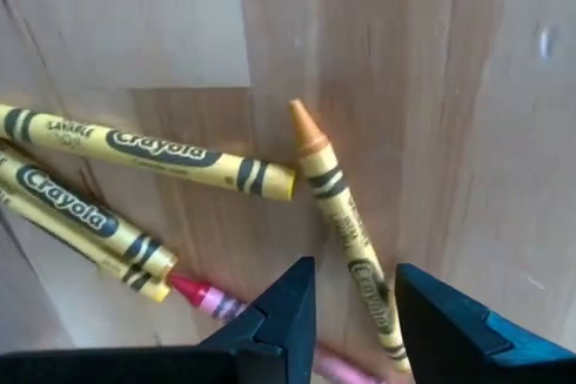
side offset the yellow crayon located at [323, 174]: left: 0.012m
